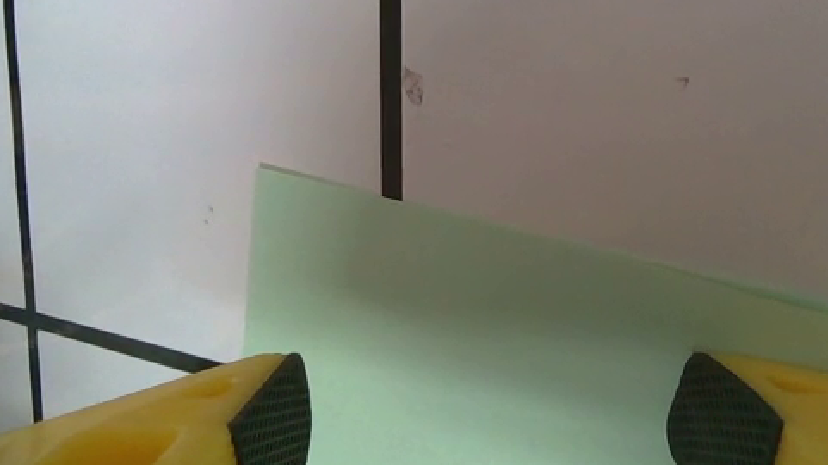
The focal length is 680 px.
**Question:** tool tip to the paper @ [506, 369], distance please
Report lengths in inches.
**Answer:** 0.4 in

